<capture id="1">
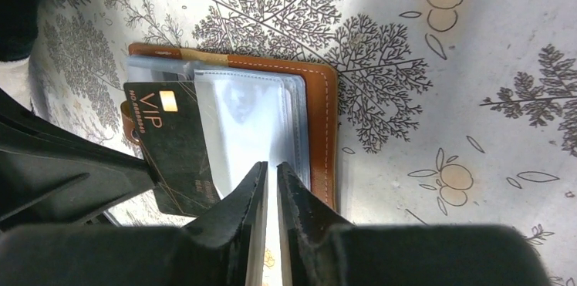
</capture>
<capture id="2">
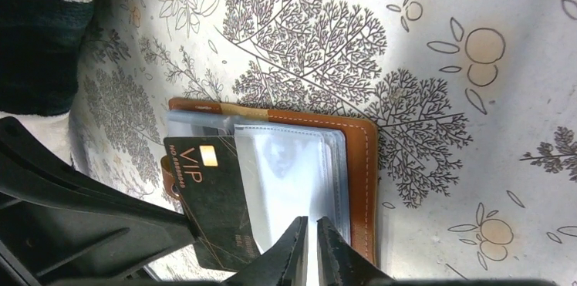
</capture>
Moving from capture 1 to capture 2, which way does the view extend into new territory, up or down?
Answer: Up.
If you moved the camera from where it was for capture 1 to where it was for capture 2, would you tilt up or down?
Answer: Up.
